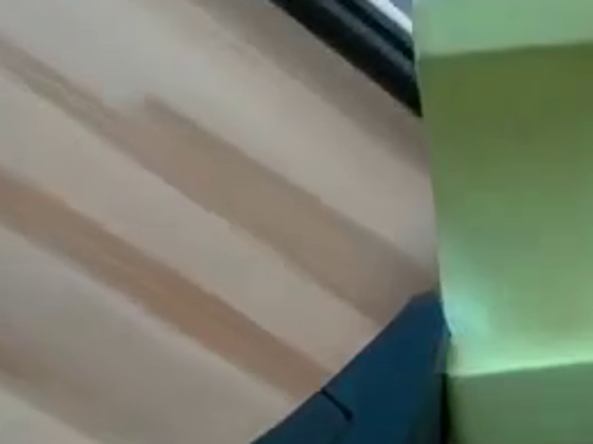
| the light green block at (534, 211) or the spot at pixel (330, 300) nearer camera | The light green block at (534, 211). |
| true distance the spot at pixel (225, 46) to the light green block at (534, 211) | 0.244 m. |
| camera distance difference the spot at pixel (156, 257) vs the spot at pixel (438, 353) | 0.206 m. |
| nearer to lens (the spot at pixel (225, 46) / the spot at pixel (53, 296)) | The spot at pixel (53, 296). |
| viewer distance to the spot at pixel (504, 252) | 0.102 m. |
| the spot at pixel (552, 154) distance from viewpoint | 0.101 m. |
